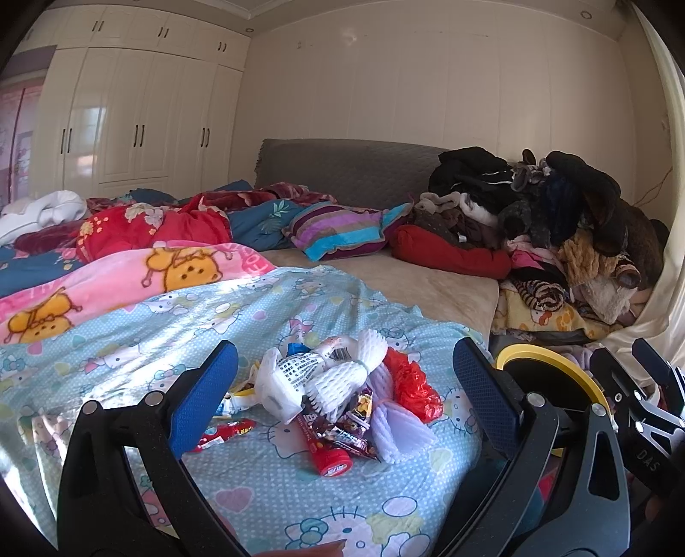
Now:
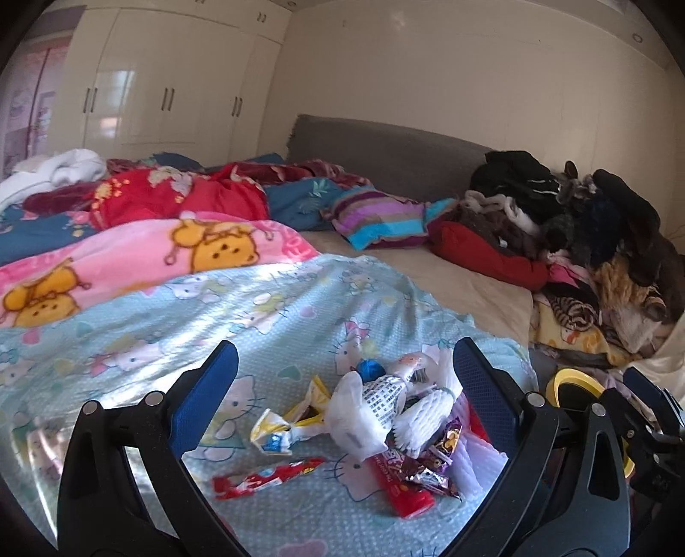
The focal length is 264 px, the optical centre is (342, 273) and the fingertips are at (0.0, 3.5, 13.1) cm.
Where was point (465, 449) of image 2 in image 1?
[384, 415]
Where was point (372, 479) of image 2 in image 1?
[299, 441]
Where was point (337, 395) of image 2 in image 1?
[260, 367]
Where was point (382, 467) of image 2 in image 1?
[304, 428]
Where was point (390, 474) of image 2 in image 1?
[309, 434]
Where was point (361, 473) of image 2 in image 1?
[290, 436]
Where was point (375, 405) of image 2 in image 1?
[287, 371]
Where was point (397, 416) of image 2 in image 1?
[308, 381]
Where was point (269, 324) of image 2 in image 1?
[224, 326]
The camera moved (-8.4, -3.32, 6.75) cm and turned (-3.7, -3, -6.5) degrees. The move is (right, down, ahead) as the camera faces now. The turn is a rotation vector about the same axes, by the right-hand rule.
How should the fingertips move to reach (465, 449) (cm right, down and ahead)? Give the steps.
Match in image 1: (384, 415)
Lens distortion: too large to triangulate
Depth ≈ 20.6 cm
Right of the camera ≈ 12.7 cm
Down from the camera ≈ 18.2 cm
From the fingertips = (right, down, depth) - fingertips = (12.7, 18.2, 20.6) - (0.0, 3.5, 13.1) = (12.7, 14.7, 7.5) cm
Between the fingers? no
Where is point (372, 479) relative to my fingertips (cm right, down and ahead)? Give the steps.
Match in image 1: (299, 441)
Lens distortion: too large to triangulate
Depth ≈ 19.6 cm
Right of the camera ≈ 2.9 cm
Down from the camera ≈ 19.9 cm
From the fingertips = (right, down, depth) - fingertips = (2.9, 19.9, 19.6) - (0.0, 3.5, 13.1) = (2.9, 16.4, 6.5) cm
Between the fingers? no
